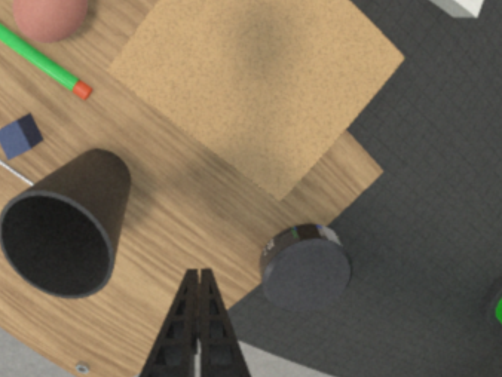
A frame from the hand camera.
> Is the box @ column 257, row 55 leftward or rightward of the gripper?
right
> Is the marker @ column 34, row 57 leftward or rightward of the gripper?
left
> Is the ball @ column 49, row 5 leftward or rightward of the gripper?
left
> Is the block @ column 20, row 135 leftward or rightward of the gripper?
left
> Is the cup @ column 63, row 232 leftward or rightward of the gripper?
left
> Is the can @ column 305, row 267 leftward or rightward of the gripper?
right
